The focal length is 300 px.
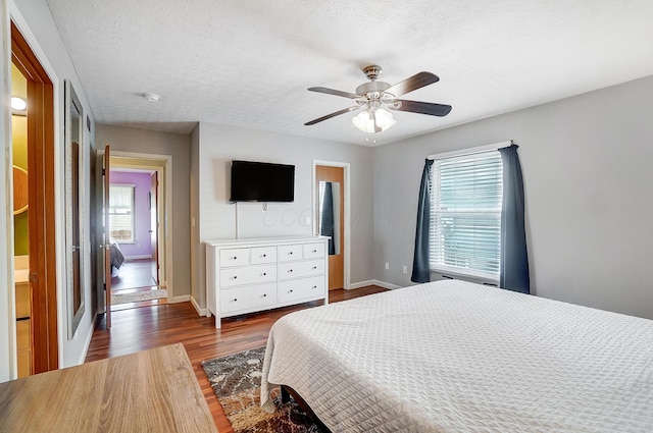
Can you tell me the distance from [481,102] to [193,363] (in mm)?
3610

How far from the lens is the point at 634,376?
125 cm

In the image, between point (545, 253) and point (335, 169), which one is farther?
point (335, 169)

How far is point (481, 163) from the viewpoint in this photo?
11.9 feet

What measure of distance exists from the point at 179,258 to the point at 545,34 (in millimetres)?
4483

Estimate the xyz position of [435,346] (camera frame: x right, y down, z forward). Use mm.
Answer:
(543, 652, 1519)

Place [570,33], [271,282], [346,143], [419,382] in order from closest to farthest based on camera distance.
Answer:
[419,382], [570,33], [271,282], [346,143]

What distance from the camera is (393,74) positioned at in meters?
2.42

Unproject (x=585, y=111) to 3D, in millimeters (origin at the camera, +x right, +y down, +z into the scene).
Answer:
(2350, -955, 2762)

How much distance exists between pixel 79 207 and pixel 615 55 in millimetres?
4170

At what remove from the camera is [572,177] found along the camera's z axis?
286cm

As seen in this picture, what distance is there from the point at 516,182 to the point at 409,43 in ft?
6.80

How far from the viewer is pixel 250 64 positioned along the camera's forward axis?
225 cm

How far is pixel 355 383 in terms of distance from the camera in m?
1.27

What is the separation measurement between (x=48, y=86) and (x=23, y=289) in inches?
46.4

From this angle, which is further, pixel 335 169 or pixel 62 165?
pixel 335 169

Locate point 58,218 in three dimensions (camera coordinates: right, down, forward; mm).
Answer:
(-1539, 12, 1747)

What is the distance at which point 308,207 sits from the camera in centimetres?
449

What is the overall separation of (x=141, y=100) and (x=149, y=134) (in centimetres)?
118

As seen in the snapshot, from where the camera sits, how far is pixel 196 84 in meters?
2.58

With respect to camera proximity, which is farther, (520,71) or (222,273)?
(222,273)

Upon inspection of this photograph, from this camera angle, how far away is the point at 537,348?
4.89 feet

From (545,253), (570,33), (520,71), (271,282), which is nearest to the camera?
(570,33)
